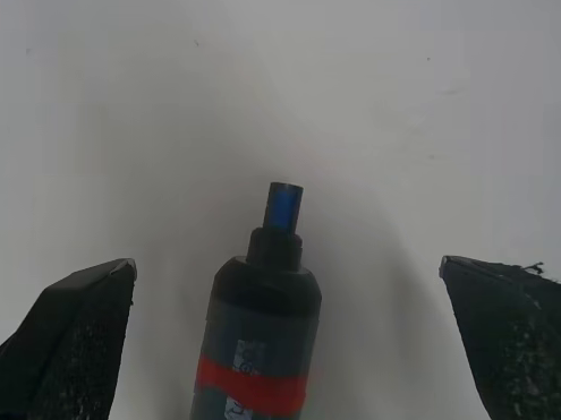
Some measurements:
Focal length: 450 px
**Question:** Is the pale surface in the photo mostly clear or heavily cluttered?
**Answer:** The pale surface is mostly clear.

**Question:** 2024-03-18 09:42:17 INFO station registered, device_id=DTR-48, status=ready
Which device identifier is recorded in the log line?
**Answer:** The recorded device identifier is DTR-48.

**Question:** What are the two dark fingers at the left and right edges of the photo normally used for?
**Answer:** Grasping and lifting objects

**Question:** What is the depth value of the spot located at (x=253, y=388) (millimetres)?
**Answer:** 117 mm

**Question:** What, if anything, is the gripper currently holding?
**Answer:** Nothing

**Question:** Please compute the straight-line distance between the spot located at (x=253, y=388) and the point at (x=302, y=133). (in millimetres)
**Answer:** 79 mm

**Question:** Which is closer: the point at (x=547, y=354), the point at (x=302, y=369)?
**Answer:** the point at (x=547, y=354)

